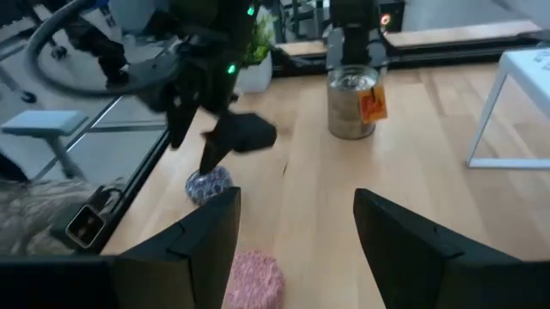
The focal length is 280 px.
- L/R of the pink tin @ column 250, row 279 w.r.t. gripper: left
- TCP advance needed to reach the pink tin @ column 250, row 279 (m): 0.110
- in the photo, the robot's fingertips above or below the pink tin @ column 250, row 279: above
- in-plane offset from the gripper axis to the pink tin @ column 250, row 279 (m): left: 0.034 and down: 0.150
